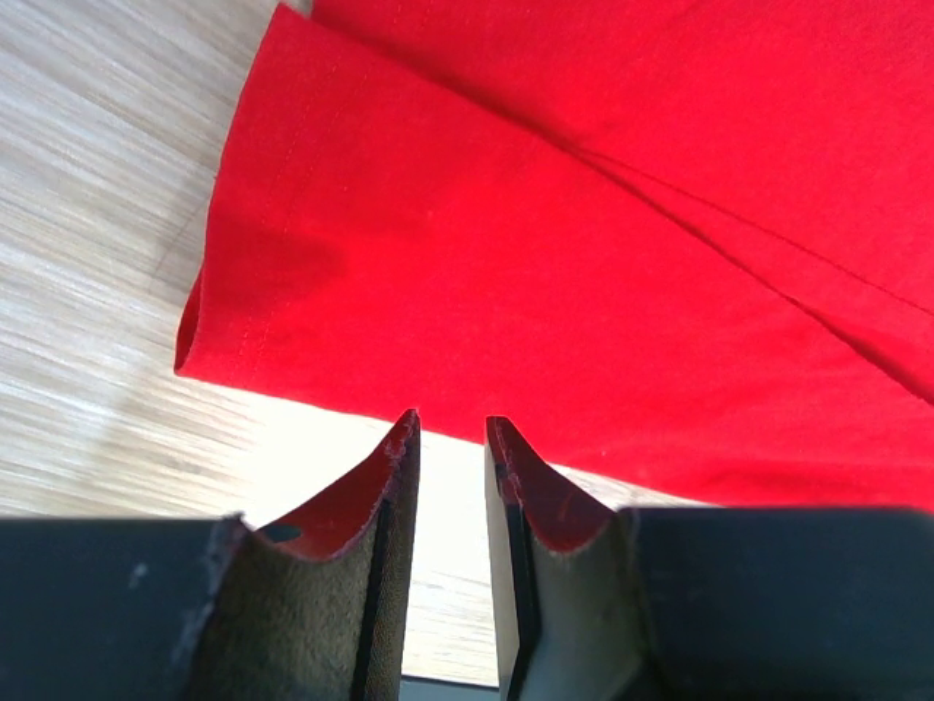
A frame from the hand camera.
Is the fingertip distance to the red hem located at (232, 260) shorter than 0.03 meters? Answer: No.
